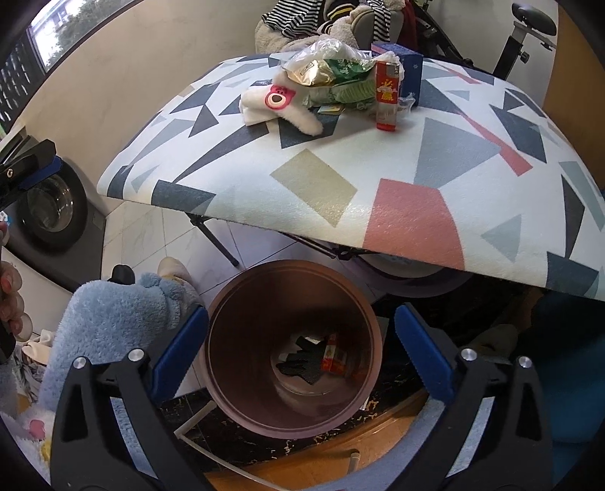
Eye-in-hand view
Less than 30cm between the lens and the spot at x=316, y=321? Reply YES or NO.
NO
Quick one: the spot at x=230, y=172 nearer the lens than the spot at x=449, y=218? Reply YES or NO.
NO
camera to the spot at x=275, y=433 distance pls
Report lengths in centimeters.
Depth: 22.2cm.
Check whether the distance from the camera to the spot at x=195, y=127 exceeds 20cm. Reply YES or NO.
YES
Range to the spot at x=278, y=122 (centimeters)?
The spot at x=278, y=122 sits about 27.5cm away.
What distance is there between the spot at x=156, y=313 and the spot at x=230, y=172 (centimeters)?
They're about 37.0cm apart.
